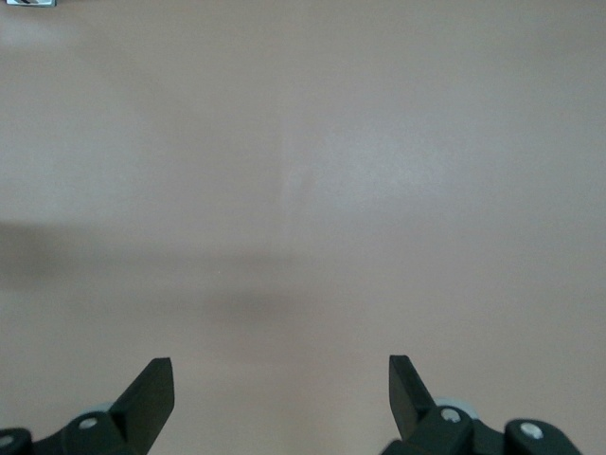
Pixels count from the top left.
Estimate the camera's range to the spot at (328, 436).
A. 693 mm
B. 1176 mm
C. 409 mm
A.
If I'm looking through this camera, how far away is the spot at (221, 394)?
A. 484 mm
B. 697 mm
B.
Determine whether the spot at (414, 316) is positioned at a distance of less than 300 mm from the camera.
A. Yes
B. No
B.
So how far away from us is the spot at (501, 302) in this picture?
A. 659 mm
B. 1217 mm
A.
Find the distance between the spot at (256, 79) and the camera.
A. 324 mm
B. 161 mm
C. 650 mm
C.
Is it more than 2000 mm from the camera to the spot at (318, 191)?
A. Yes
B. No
B.
